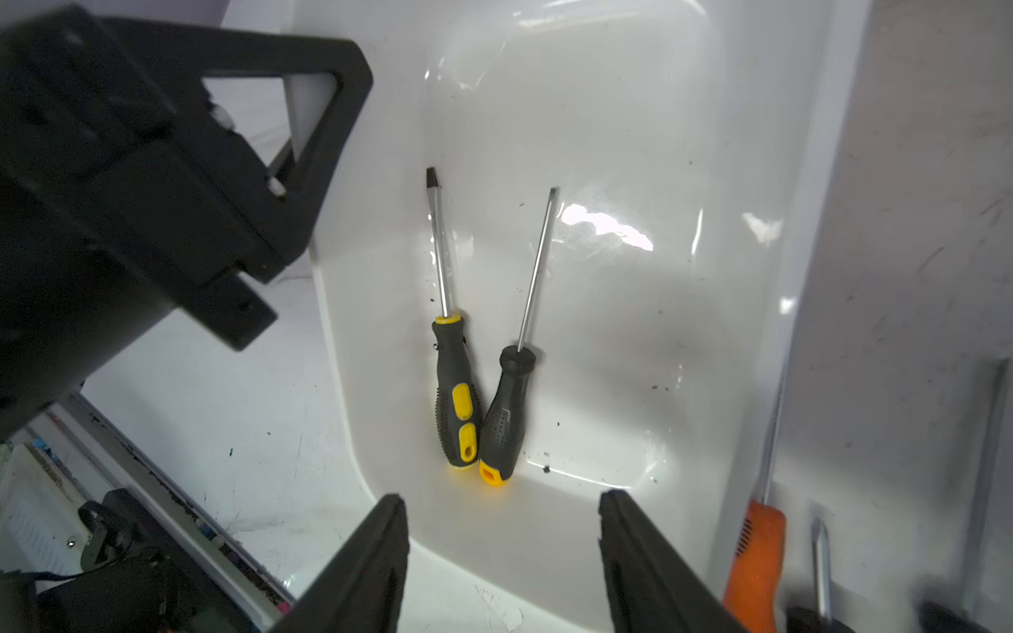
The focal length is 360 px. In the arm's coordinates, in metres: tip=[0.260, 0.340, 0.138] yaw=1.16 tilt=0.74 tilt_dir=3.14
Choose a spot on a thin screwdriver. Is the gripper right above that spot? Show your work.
Thin screwdriver: at (507, 405)
Going straight down, the gripper lands at: (568, 452)
Offset right in the picture ≈ -0.027 m
Offset up in the picture ≈ 0.022 m
Picture right, in the arm's axes = (cos(yaw), sin(yaw)) = (cos(1.16), sin(1.16)) = (0.399, 0.917)
Picture up, in the arm's axes = (-sin(yaw), cos(yaw)) = (-0.917, 0.399)
Move = offset right × picture right + offset up × picture up = -0.027 × (0.399, 0.917) + 0.022 × (-0.917, 0.399) = (-0.031, -0.016) m
Target = tip + move = (0.260, 0.340) + (-0.031, -0.016) = (0.229, 0.324) m
Distance to move = √((-0.031)² + (-0.016)²) = 0.035 m
Lined up (within 0.02 m)? 0.035 ≥ 0.02, so no
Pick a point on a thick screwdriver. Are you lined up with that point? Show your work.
Thick screwdriver: at (455, 384)
Going straight down, the gripper lands at: (568, 452)
Offset right in the picture ≈ -0.056 m
Offset up in the picture ≈ 0.032 m
Picture right, in the arm's axes = (cos(yaw), sin(yaw)) = (cos(1.16), sin(1.16)) = (0.399, 0.917)
Picture up, in the arm's axes = (-sin(yaw), cos(yaw)) = (-0.917, 0.399)
Move = offset right × picture right + offset up × picture up = -0.056 × (0.399, 0.917) + 0.032 × (-0.917, 0.399) = (-0.052, -0.039) m
Target = tip + move = (0.260, 0.340) + (-0.052, -0.039) = (0.208, 0.301) m
Distance to move = √((-0.052)² + (-0.039)²) = 0.065 m
Lined up (within 0.02 m)? 0.065 ≥ 0.02, so no
